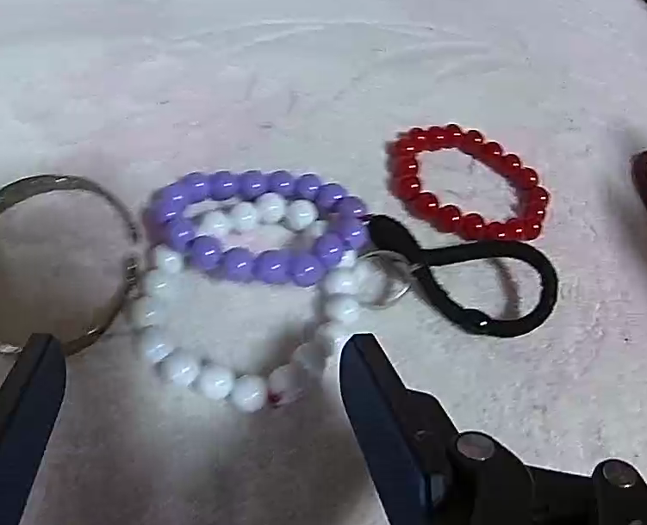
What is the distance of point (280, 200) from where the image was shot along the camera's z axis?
0.17 m

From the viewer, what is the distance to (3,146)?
15.8 centimetres

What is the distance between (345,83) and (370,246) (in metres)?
0.08

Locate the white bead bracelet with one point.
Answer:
(243, 315)

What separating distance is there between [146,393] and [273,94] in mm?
127

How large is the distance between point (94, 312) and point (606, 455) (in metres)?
0.17

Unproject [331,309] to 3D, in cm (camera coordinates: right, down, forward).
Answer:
(0.2, 1.4, 15.6)

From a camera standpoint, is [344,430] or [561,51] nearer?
[344,430]

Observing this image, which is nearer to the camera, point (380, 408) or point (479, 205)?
point (380, 408)

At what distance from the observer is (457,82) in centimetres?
24.0

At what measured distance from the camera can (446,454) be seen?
0.08 m

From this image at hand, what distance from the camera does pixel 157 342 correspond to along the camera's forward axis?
0.14 m

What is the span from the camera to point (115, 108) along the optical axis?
179 mm

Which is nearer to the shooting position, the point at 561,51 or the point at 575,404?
the point at 575,404

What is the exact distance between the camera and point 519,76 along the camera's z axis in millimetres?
263

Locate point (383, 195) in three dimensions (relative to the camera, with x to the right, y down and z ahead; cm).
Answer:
(2.2, -2.3, 18.5)

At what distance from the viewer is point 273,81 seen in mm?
205

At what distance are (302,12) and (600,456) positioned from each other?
0.23m
